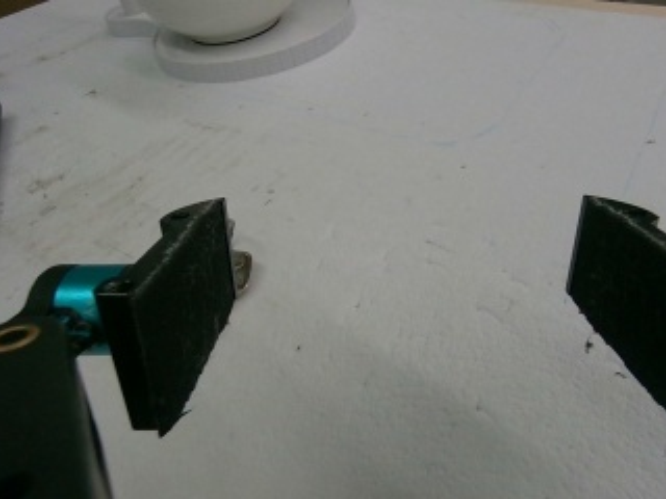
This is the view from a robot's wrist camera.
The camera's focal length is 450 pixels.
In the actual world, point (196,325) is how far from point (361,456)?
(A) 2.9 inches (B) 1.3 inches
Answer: A
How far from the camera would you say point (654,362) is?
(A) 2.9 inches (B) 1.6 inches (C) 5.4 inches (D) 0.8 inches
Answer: A
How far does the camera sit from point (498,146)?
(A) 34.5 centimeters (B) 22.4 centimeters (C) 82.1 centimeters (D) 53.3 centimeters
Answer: B
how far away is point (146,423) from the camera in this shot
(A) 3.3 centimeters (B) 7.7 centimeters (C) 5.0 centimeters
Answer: B
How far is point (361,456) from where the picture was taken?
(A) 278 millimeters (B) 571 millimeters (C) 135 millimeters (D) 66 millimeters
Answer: C
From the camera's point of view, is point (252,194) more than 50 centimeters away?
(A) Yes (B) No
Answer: B
